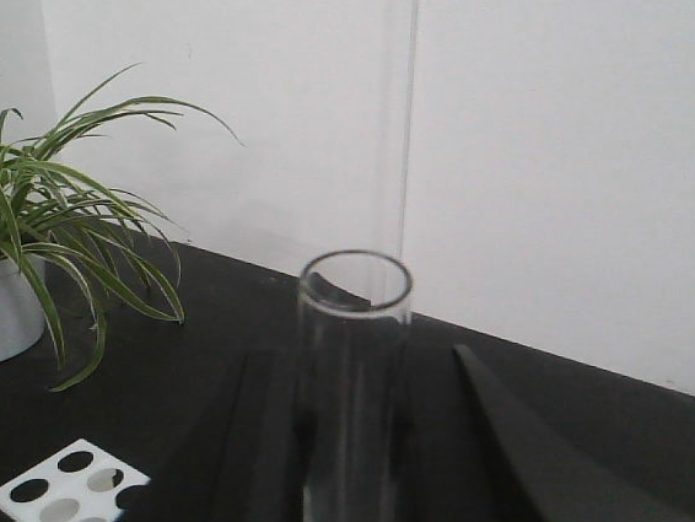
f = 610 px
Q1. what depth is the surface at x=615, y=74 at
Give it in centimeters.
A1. Around 64.1 cm.

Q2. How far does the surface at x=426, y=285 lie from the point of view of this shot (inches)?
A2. I'd estimate 33.3 in.

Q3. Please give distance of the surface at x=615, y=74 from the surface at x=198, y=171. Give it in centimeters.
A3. Approximately 64.4 cm.

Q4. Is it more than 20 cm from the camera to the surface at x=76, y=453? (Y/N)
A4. Y

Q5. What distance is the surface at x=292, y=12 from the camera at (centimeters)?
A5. The depth is 81.4 cm.

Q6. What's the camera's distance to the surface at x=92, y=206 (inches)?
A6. The surface at x=92, y=206 sits about 28.8 in away.

